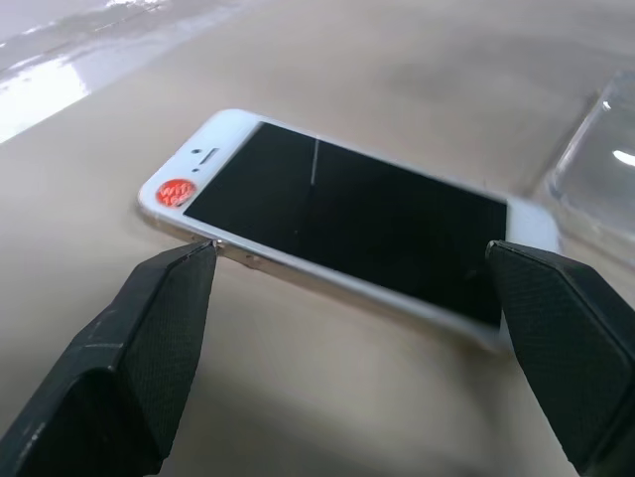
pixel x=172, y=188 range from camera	11.9 centimetres
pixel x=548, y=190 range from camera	14.2 centimetres
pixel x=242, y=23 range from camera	21.0 centimetres
